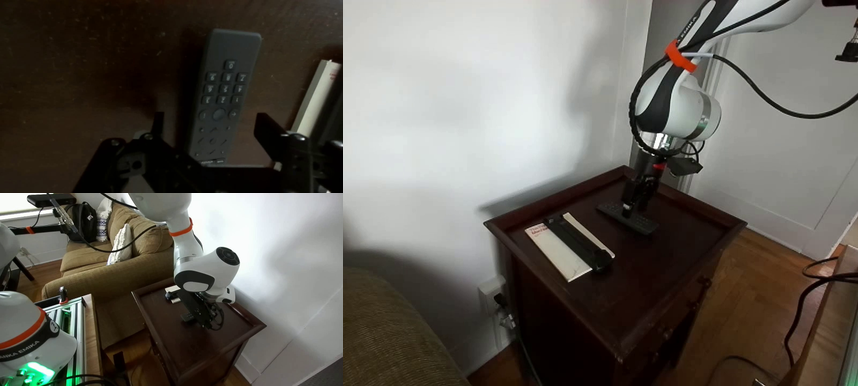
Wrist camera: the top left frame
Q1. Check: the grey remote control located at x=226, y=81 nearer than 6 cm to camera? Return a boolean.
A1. False

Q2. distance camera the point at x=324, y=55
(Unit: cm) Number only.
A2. 20.5

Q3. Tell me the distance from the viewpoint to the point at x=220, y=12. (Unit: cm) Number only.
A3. 15.9

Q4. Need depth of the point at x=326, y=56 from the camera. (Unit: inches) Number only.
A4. 8.1

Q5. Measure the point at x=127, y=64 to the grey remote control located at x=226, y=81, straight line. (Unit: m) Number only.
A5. 0.078

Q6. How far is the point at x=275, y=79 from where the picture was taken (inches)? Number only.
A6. 7.8

